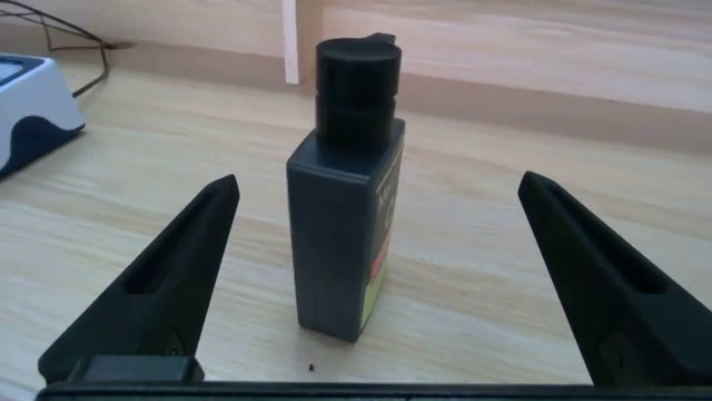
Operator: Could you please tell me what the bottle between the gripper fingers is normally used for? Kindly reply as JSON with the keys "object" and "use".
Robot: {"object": "bottle", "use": "holding liquid"}
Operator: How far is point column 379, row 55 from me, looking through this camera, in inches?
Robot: 4.9 inches.
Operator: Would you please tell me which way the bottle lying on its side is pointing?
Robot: It's upright, not on its side.
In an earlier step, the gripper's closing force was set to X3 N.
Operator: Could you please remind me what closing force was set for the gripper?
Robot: X3 N
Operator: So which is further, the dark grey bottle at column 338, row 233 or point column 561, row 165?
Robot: Point column 561, row 165.
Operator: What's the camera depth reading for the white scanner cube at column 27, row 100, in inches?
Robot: 11.6 inches.
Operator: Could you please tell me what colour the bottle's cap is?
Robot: The bottle's cap is black.
